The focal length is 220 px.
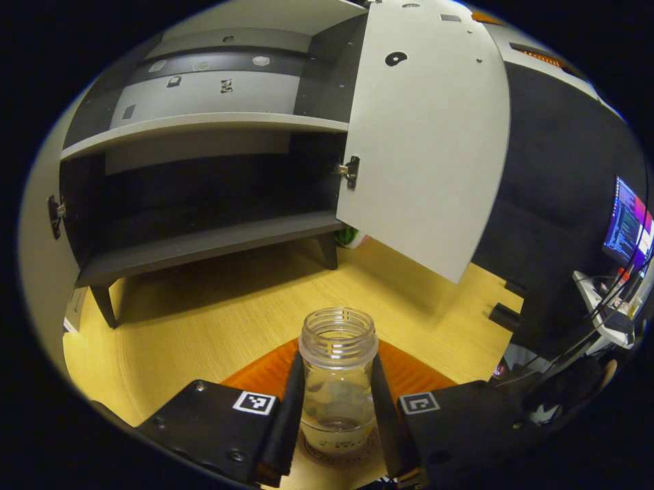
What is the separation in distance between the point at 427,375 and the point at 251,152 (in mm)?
554

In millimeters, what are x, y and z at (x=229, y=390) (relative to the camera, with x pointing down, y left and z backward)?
(68, 42, -64)

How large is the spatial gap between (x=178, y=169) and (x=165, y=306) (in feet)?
1.07

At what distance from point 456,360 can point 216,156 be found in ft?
2.12

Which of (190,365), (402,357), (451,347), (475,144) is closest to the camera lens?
(402,357)

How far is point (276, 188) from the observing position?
1.735ft

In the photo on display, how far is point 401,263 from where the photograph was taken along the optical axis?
491 millimetres

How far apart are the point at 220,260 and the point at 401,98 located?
18.59 inches

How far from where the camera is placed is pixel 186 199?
41.7cm

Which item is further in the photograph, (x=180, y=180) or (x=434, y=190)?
(x=180, y=180)

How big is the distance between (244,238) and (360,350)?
245mm

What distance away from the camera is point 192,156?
384mm

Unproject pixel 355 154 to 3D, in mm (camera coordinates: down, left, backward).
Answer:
(-158, -42, -304)

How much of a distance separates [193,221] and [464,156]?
0.41 m

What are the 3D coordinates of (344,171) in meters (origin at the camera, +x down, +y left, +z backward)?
(-0.128, -0.026, -0.318)

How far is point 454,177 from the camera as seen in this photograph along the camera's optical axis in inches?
7.69

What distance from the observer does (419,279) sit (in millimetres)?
438

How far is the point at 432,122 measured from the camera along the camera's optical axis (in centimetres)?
19.4

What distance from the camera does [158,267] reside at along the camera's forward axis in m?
0.22

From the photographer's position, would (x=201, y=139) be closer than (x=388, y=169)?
No

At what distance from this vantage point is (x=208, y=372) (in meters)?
0.20

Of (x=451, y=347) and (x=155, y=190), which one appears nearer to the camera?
(x=451, y=347)

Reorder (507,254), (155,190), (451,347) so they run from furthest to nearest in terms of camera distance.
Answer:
(507,254) > (155,190) > (451,347)
